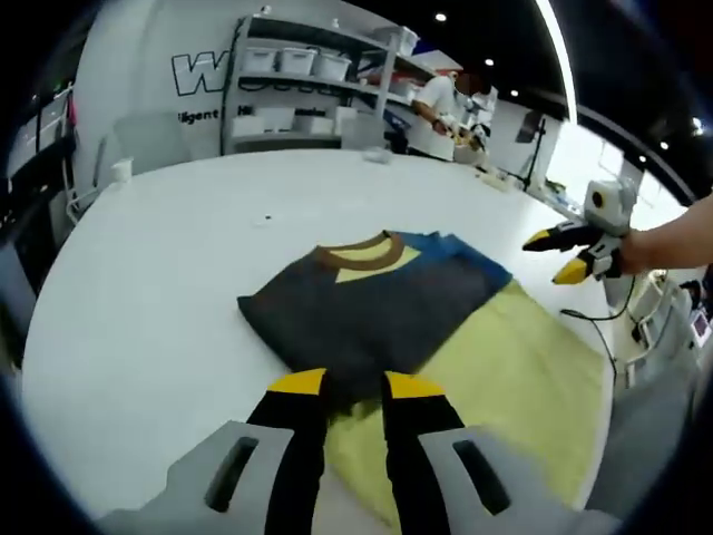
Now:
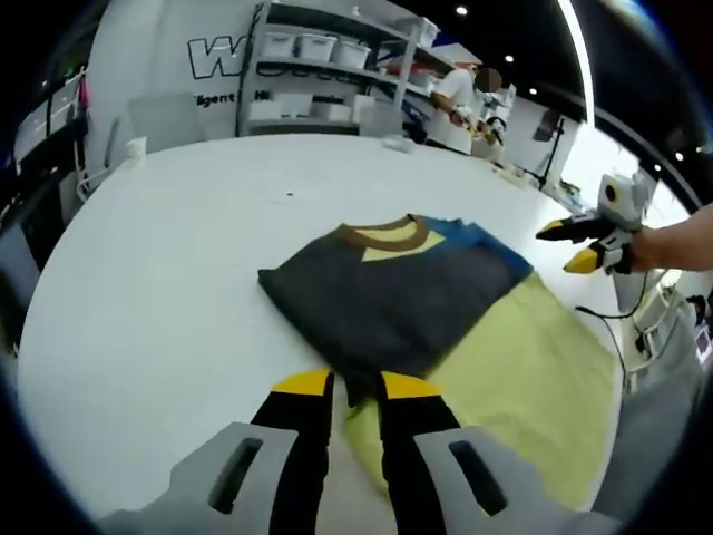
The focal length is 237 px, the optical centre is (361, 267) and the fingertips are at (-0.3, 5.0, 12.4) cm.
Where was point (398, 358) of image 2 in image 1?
[370, 374]
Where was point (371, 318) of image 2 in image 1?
[346, 337]
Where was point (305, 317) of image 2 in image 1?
[283, 340]
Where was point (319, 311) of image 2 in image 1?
[294, 333]
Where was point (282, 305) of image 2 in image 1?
[261, 331]
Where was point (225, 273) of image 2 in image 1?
[207, 300]
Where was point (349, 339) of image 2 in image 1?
[323, 359]
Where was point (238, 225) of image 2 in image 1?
[219, 251]
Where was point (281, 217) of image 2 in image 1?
[259, 241]
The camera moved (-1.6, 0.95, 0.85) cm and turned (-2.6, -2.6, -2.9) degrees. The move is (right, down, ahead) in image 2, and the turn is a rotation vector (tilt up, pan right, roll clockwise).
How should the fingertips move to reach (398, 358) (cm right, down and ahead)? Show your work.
Same point in image 1: (370, 374)
Lens distortion: small
Without the rotation = (370, 374) rotated by (2.6, 2.6, 2.9) degrees = (375, 362)
Shift in x = 375 - 398 = -23 px
Pixels from centre = 375 - 361 = 14 px
Depth = (focal length * move right - pixels from centre * move ahead) / shift = (237 * (-1.6) - 14 * 0.85) / (-23) = (-379.2 - 11.9) / (-23) = -391.1 / (-23) = 17.0 cm
Right of the camera ~ 2.8 cm
Down from the camera ~ 7.0 cm
From the fingertips = (right, down, depth) - fingertips = (2.8, 7.0, 17.0) - (-0.3, 5.0, 12.4) = (3.1, 2.0, 4.6) cm
If I closed now, would that point be between the fingertips? no
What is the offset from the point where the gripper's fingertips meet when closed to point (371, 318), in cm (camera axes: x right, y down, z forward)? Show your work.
Same point in image 1: (346, 337)
Lens distortion: too large to triangulate
Depth by eye ~ 18.8 cm
Right of the camera = (x - centre x) * depth / focal length = (371 - 361) * 18.8 / 237 = 0.8 cm
Down from the camera = (y - centre y) * depth / focal length = (318 - 267) * 18.8 / 237 = 4.0 cm
From the fingertips = (right, down, depth) - fingertips = (0.8, 4.0, 18.8) - (-0.3, 5.0, 12.4) = (1.1, -1.0, 6.4) cm
If I closed now, would that point be between the fingertips? no
